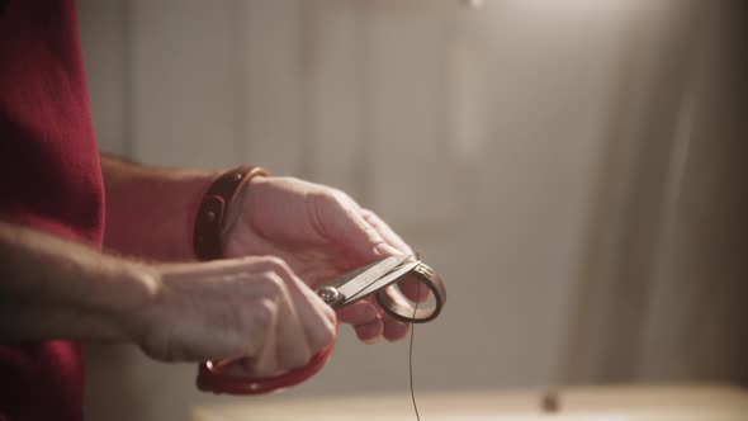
(1) Give me the depth of the brown leather bracelet at (x=219, y=211). Measure in centimeters. Reply in plain English.
Solution: The range from the camera to the brown leather bracelet at (x=219, y=211) is 66.3 cm.
(2) I'm curious how long the metal scissors is. Measure in centimeters. Reply in plain English.
Solution: Taking its longest dimension, the metal scissors measures about 16.1 cm.
(3) What's the z-distance of the metal scissors from the camera (centimeters)? Reply in plain English.
Solution: From the lens, the metal scissors is about 58.5 cm away.
